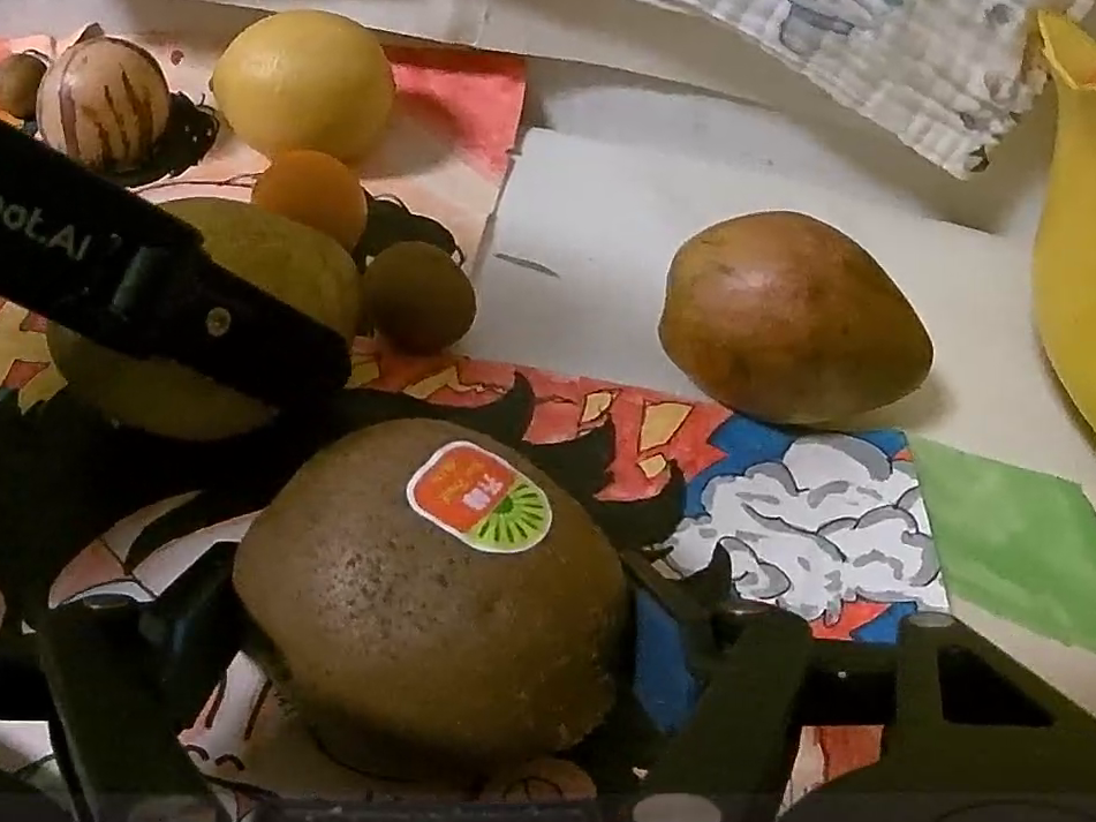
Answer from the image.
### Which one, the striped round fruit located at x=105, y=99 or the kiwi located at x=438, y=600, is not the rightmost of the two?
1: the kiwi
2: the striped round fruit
2

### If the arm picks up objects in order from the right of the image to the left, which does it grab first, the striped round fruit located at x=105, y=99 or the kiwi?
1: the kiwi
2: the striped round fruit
1

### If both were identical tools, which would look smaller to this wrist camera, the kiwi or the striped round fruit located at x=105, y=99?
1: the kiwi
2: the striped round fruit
2

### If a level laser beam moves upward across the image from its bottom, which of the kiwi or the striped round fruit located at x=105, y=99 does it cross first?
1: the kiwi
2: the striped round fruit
1

